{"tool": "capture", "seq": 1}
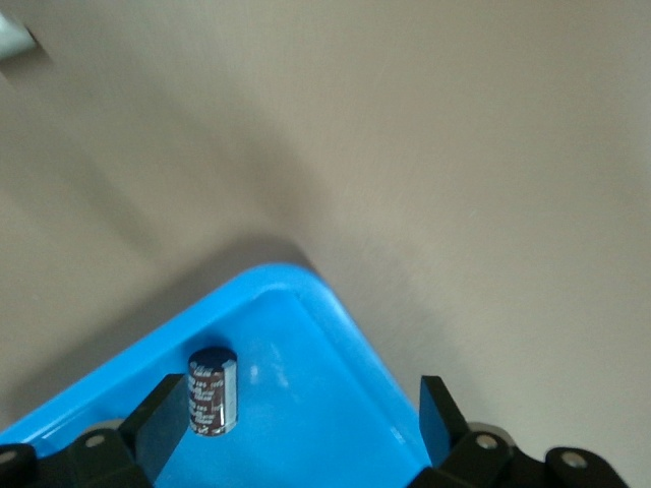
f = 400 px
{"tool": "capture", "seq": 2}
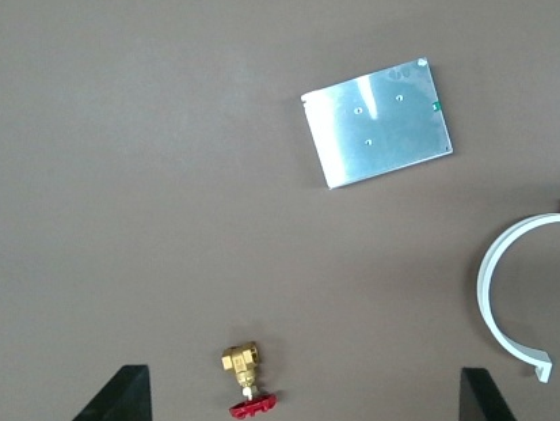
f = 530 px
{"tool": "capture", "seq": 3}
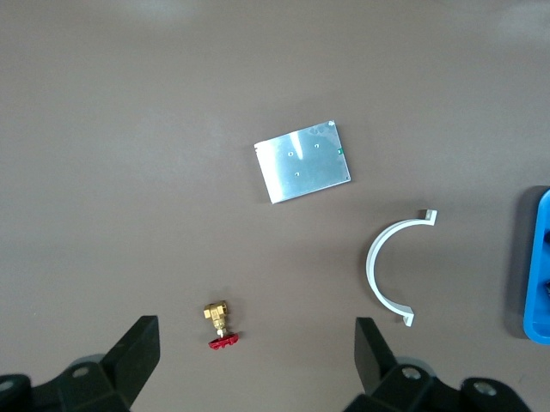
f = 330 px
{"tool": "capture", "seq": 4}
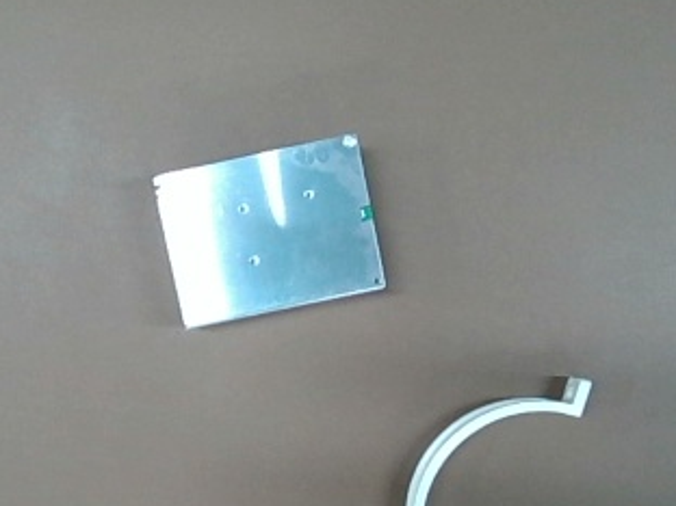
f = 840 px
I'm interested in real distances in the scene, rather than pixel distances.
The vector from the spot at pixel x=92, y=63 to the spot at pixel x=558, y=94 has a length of 30.8 cm.
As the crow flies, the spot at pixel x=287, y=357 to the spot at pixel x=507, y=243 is 16.6 cm.
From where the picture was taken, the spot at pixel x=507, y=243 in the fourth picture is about 58.5 cm away.
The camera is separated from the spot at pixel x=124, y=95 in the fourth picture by 56.3 cm.
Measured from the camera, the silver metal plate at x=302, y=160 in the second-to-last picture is 52.1 cm away.
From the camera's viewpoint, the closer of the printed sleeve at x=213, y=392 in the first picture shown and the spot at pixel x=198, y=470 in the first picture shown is the printed sleeve at x=213, y=392 in the first picture shown.
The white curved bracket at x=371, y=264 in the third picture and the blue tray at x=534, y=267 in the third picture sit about 26.0 cm from each other.
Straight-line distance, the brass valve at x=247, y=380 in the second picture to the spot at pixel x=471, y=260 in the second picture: 27.8 cm.
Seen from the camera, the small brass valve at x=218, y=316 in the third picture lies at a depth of 57.1 cm.
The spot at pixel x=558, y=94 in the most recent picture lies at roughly 59.1 cm from the camera.
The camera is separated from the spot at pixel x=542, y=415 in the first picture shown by 30.3 cm.
